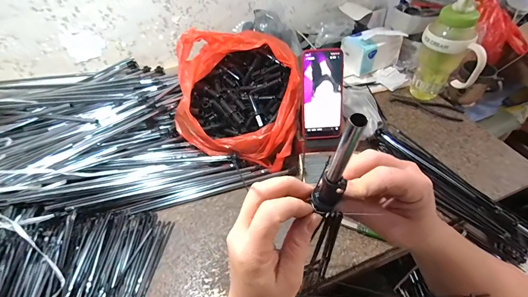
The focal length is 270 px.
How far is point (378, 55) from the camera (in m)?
0.705
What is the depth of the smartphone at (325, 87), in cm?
51.7
